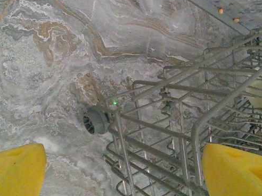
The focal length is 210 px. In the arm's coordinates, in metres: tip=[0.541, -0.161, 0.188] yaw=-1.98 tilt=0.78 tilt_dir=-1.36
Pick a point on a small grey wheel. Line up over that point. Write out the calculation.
Small grey wheel: at (95, 121)
Going straight down, the gripper lands at: (26, 107)
Gap right in the picture ≈ 0.067 m
Gap up in the picture ≈ -0.018 m
Picture right, in the arm's axes = (cos(yaw), sin(yaw)) = (cos(-1.98), sin(-1.98)) = (-0.398, -0.917)
Picture up, in the arm's axes = (-sin(yaw), cos(yaw)) = (0.917, -0.398)
Move = gap right · picture right + gap up · picture up = 0.067 · (-0.398, -0.917) + (-0.018) · (0.917, -0.398) = (-0.043, -0.054) m
Goal = tip + move = (0.541, -0.161) + (-0.043, -0.054) = (0.498, -0.215) m
Length of the move = √((-0.043)² + (-0.054)²) = 0.069 m
Lined up before moving (within 0.02 m)? 0.069 ≥ 0.02, so no
